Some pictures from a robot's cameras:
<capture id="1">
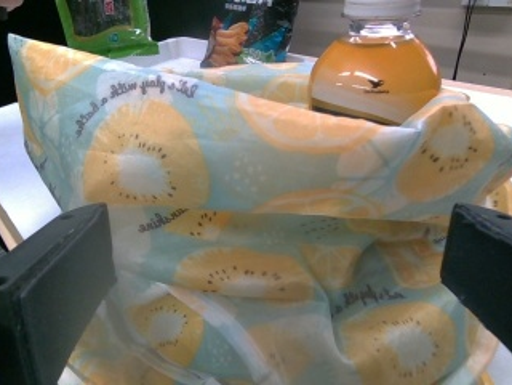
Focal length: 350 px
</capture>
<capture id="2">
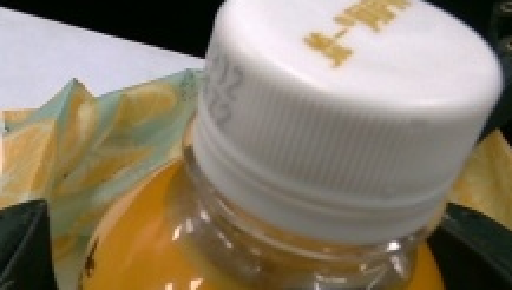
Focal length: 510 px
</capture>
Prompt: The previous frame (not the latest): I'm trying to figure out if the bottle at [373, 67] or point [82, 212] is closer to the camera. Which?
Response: point [82, 212]

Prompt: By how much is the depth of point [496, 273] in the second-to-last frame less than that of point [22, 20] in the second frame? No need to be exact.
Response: 12 inches

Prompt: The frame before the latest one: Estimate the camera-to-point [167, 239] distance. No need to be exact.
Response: 4 inches

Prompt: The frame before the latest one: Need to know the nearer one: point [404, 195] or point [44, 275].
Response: point [44, 275]

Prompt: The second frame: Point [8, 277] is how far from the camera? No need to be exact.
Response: 3 inches

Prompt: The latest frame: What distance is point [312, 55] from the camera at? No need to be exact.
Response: 2 inches

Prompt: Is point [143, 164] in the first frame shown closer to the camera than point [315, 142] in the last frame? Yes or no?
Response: no

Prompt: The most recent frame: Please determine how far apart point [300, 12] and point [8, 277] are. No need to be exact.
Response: 2 inches

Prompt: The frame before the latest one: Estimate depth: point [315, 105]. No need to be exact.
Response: 7 inches

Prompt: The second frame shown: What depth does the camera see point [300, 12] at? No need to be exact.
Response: 2 inches

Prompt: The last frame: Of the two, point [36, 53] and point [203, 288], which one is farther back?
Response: point [36, 53]

